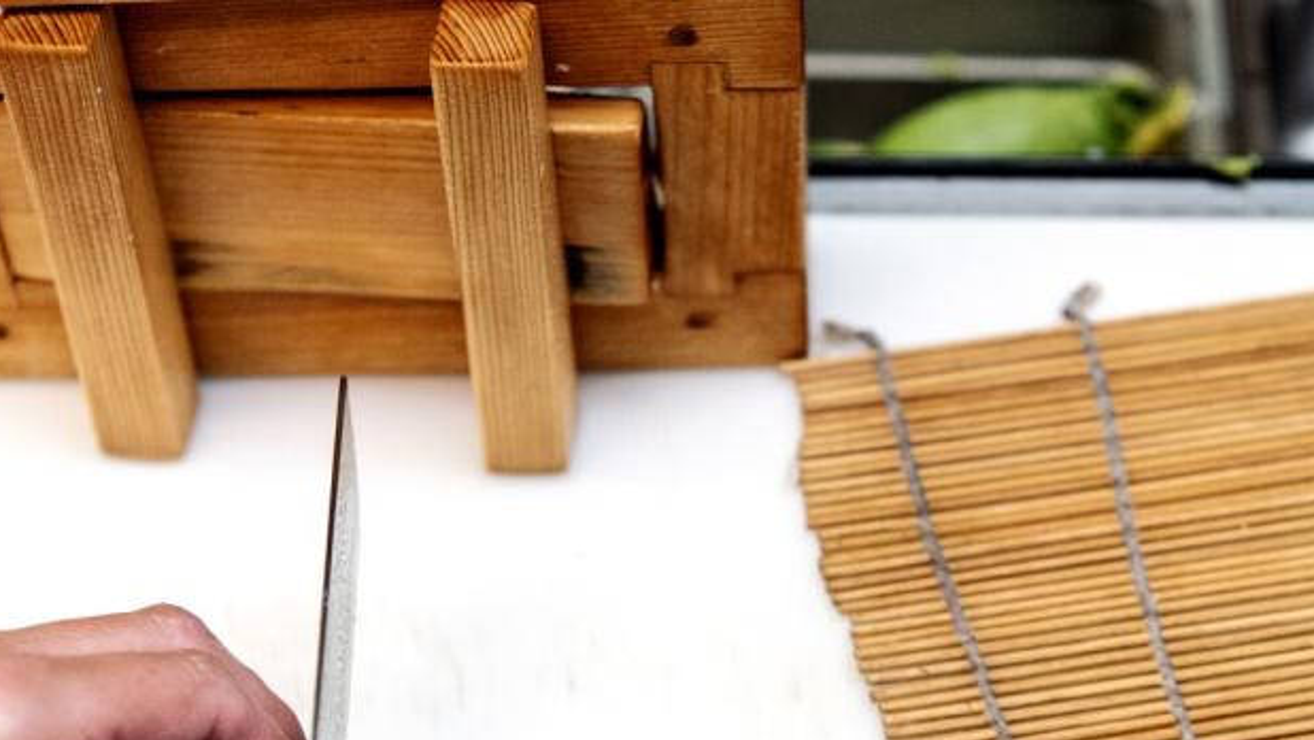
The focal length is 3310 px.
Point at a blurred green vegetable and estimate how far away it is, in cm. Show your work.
Location: (1040, 120)
Edges: (879, 132), (1189, 107)
Span in pixels = sqrt((1189 - 879)^2 + (132 - 107)^2) = 311 px
Physical span: about 9.3 cm
Distance from the camera = focal length * physical span / span in pixels = 3310 * 9.3 / 311 = 99.0 cm
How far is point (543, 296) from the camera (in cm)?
82.0
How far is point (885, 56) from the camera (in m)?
1.039
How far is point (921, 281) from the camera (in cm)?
90.8
